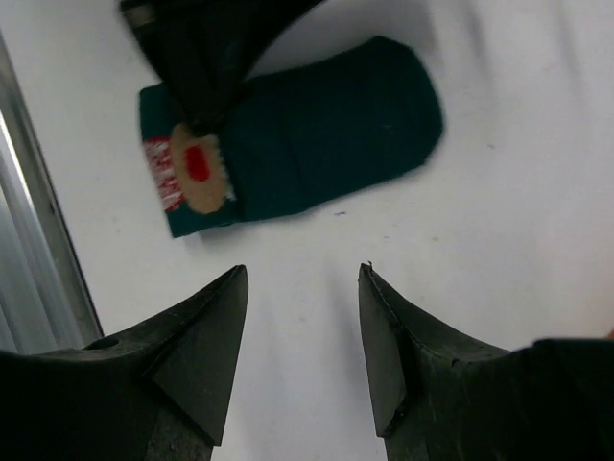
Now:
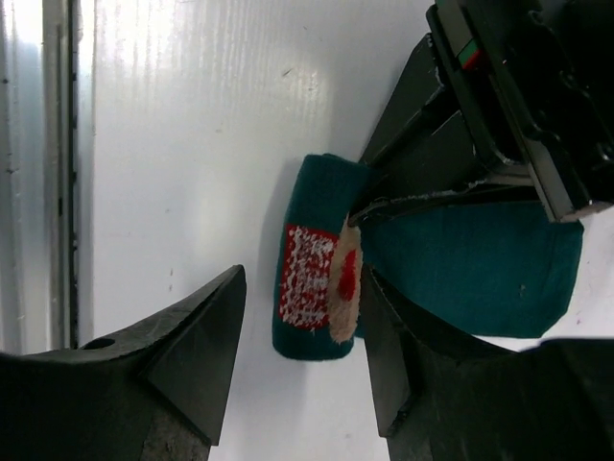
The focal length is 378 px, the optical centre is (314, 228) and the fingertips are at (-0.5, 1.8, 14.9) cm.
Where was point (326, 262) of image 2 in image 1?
[167, 156]
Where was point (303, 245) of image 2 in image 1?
[151, 153]
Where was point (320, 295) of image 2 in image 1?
[173, 180]
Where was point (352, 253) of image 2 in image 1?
[194, 148]
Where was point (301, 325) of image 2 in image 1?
[169, 206]
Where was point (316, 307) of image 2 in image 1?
[172, 190]
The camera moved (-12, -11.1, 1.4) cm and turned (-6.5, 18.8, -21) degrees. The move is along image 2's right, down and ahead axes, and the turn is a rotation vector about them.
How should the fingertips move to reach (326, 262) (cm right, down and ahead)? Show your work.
Match in image 1: (167, 156)
Lens distortion: small
Corrected for the turn = (167, 156) rotated by (6.5, -18.8, 21) degrees = (47, 5)
Disparity in x = 47 - 326 = -279 px
Pixels from centre = 47 - 314 = -267 px
Depth = (focal length * move right - pixels from centre * move ahead) / disparity = (378 * (-12) - (-267) * 1.4) / (-279) = (-4536 - (-373.8)) / (-279) = -4162.2 / (-279) = 14.9 cm
Right of the camera = (x - centre x) * depth / focal length = (326 - 314) * 14.9 / 378 = 0.5 cm
Down from the camera = (y - centre y) * depth / focal length = (262 - 228) * 14.9 / 378 = 1.3 cm
Offset = (right, down, depth) - fingertips = (0.5, 1.3, 14.9) - (-0.5, 1.8, 14.9) = (1.0, -0.5, 0.0) cm
Between the fingers? yes
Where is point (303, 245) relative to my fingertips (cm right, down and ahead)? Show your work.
Match in image 1: (151, 153)
Lens distortion: small
Corrected for the turn = (151, 153) rotated by (6.5, -18.8, 21) degrees = (25, -10)
Disparity in x = 25 - 303 = -278 px
Pixels from centre = 25 - 314 = -289 px
Depth = (focal length * move right - pixels from centre * move ahead) / disparity = (378 * (-12) - (-289) * 1.4) / (-278) = (-4536 - (-404.6)) / (-278) = -4131.4 / (-278) = 14.9 cm
Right of the camera = (x - centre x) * depth / focal length = (303 - 314) * 14.9 / 378 = -0.4 cm
Down from the camera = (y - centre y) * depth / focal length = (245 - 228) * 14.9 / 378 = 0.7 cm
Offset = (right, down, depth) - fingertips = (-0.4, 0.7, 14.9) - (-0.5, 1.8, 14.9) = (0.1, -1.1, 0.0) cm
Between the fingers? maybe
